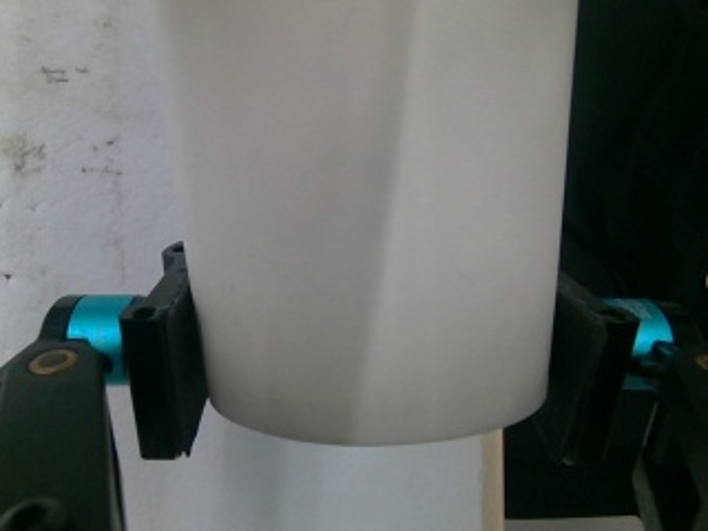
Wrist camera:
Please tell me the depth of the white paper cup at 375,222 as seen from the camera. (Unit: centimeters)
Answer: 6.7 cm or so.
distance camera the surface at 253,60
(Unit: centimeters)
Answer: 6.3 cm.
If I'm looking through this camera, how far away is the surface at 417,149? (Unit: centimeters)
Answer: Estimated at 6.6 cm.
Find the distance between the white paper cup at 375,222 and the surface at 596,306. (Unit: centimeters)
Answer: It comes to 4.3 cm.
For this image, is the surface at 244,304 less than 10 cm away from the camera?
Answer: yes
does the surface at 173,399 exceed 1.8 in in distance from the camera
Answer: yes
